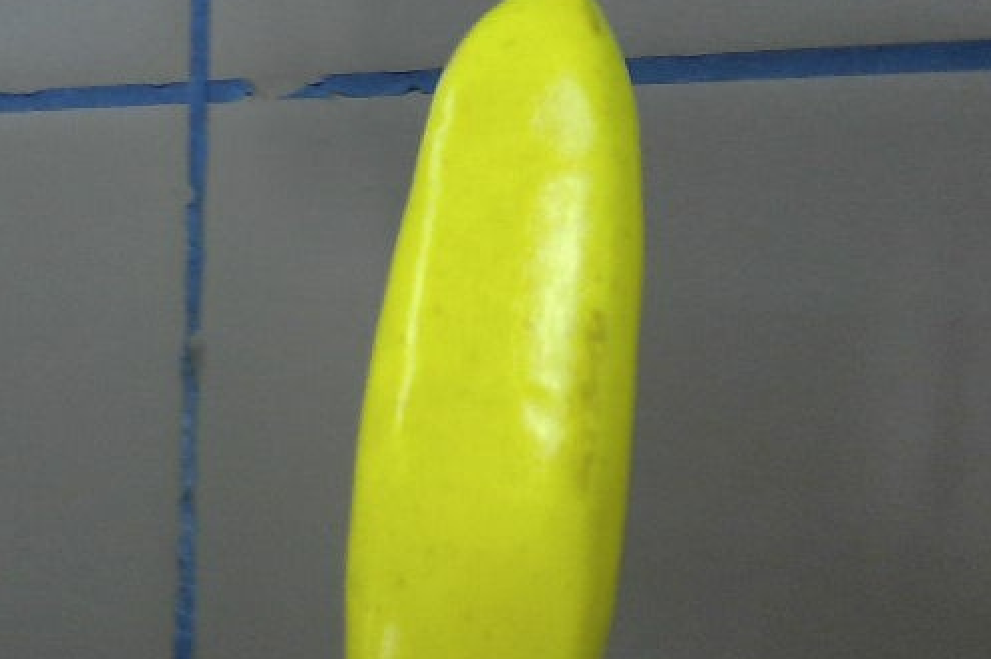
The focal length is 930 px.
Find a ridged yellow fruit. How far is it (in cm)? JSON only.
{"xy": [497, 412], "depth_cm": 12.2}
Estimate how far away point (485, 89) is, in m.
0.14
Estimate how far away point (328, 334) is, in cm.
37.9
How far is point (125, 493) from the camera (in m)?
0.41
